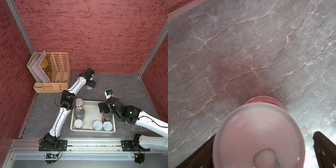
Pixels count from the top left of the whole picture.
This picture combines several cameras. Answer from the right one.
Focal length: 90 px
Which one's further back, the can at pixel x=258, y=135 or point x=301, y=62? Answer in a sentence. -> In terms of distance to the camera, between the can at pixel x=258, y=135 and point x=301, y=62 the larger belongs to point x=301, y=62.
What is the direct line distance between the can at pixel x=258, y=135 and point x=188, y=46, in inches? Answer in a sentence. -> Measured in 3D, the distance from the can at pixel x=258, y=135 to point x=188, y=46 is 6.3 in.
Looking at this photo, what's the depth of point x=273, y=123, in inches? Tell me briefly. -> Point x=273, y=123 appears at a camera distance of 3.0 in.
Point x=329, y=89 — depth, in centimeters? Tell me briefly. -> Point x=329, y=89 is at a depth of 12.2 cm.
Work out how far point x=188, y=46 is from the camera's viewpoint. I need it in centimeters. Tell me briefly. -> Point x=188, y=46 lies at roughly 16.1 cm from the camera.
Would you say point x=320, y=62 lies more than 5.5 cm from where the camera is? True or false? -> true
